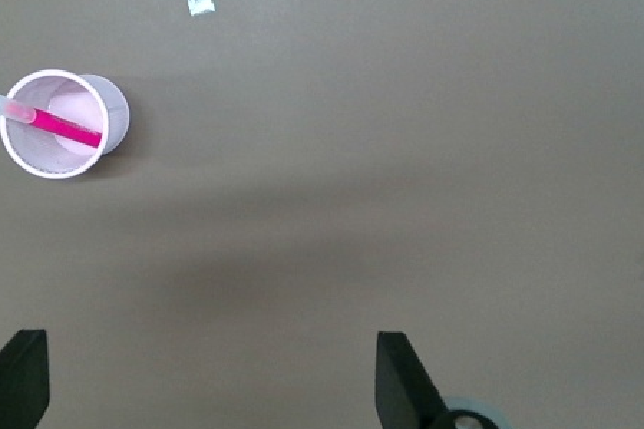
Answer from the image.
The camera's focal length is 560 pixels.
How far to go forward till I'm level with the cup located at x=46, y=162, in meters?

roughly 0.315 m

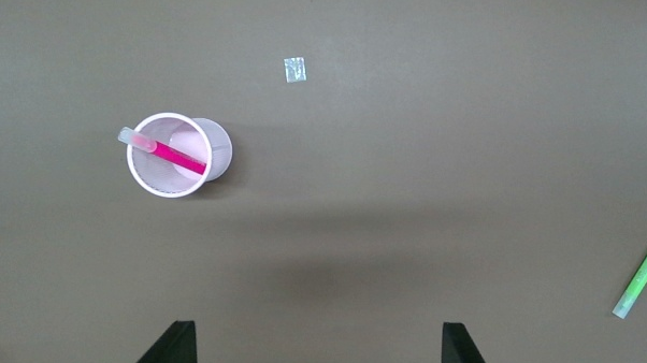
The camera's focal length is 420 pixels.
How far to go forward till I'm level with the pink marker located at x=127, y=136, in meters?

roughly 0.261 m

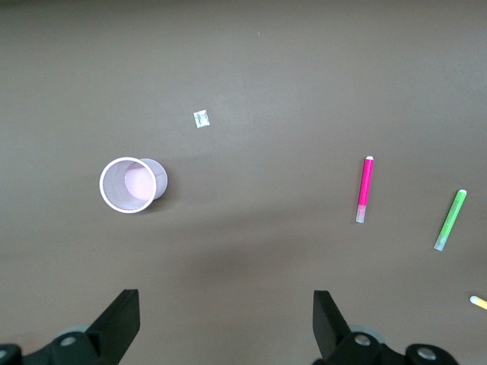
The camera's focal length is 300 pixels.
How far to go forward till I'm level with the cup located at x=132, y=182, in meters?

roughly 0.392 m

